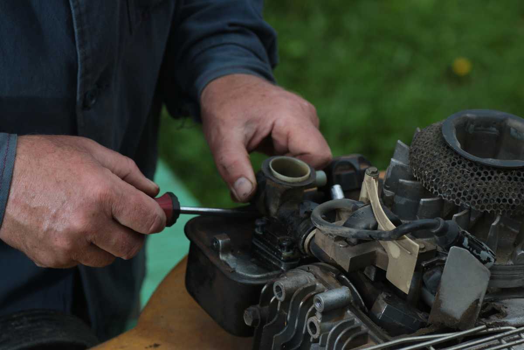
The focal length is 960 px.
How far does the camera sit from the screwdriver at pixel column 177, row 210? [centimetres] Around 76 cm.
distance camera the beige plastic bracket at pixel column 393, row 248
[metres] I'd estimate 0.66 m.
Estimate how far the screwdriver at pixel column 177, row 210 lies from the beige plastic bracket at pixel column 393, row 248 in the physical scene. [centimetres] About 19 cm, straight-line.
